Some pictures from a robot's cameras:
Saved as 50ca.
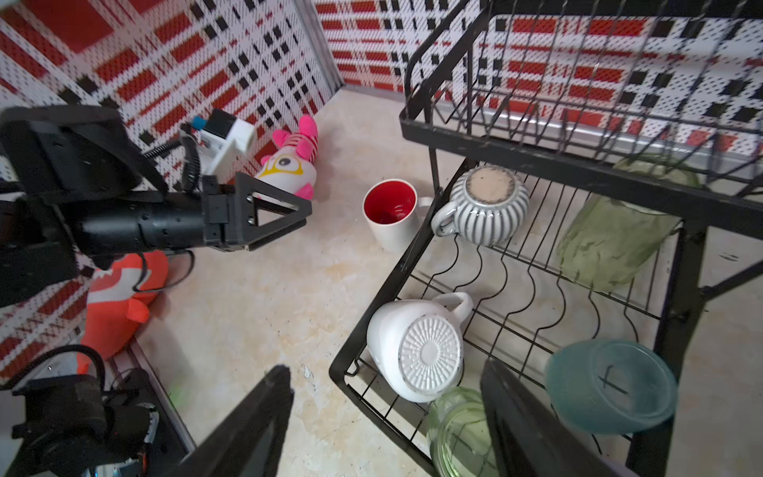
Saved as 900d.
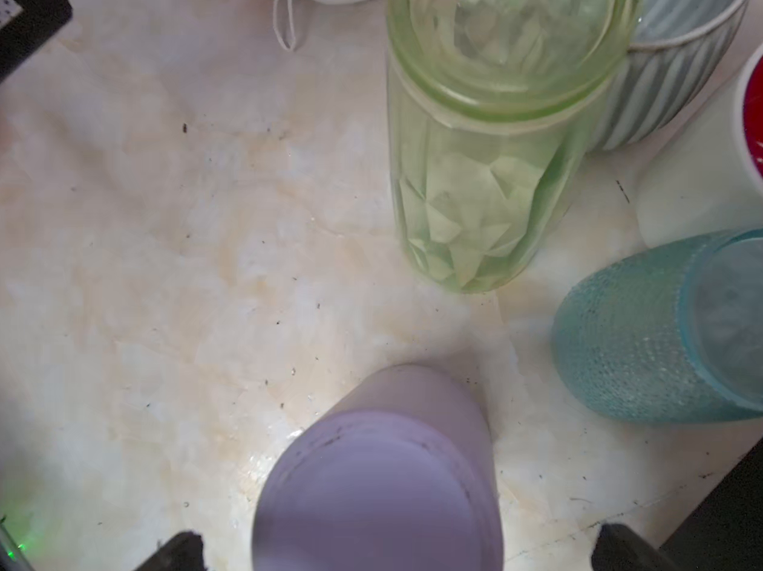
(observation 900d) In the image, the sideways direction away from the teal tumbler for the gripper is left.
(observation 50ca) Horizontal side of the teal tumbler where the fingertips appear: left
